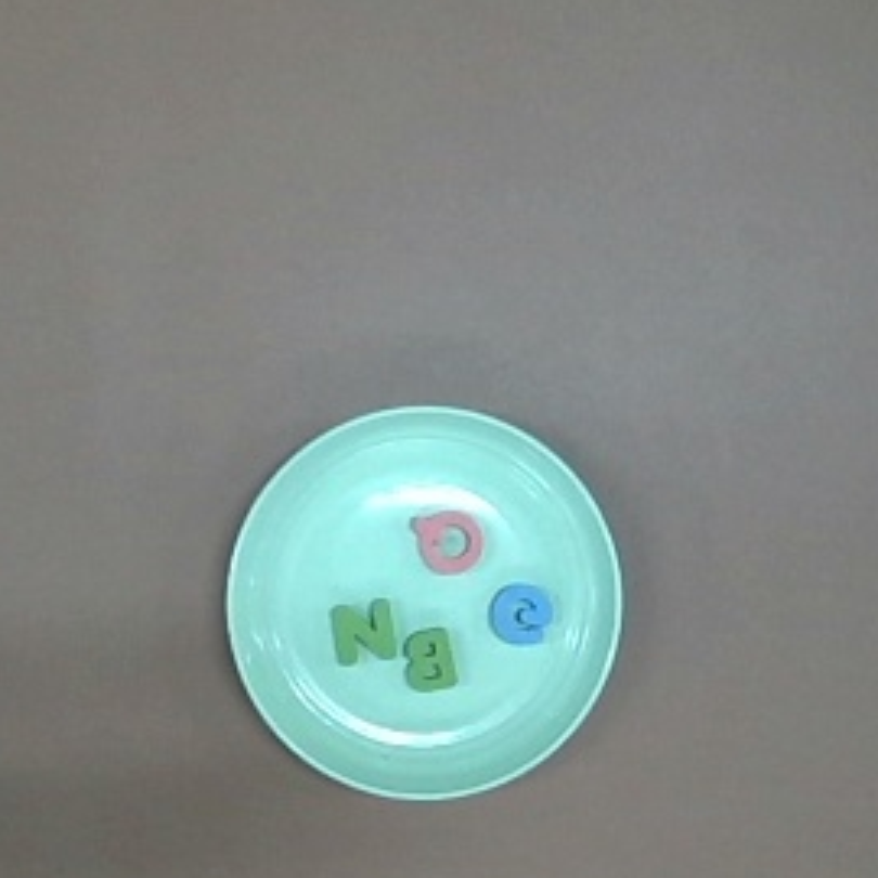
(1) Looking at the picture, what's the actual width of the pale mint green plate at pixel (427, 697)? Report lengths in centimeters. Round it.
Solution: 20 cm
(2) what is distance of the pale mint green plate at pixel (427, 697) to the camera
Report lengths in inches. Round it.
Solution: 26 in
